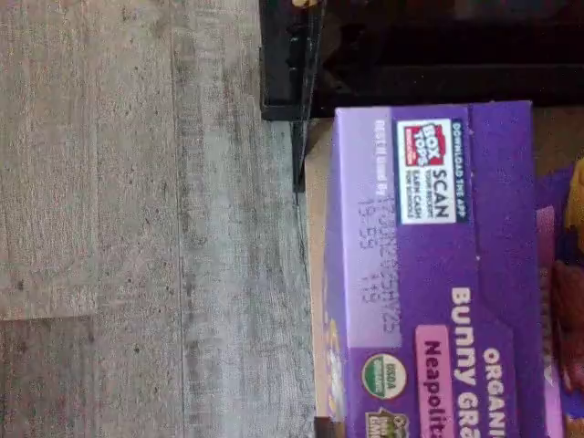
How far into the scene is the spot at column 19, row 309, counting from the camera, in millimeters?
Depth: 384 mm.
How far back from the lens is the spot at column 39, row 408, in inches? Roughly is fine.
Around 15 in.
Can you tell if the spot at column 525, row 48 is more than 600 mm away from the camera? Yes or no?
no
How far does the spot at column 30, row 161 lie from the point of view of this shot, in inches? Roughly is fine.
Depth: 16 in.
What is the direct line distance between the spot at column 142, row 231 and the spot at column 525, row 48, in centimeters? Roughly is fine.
Approximately 27 cm.
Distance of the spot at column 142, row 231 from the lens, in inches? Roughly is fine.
The depth is 16 in.
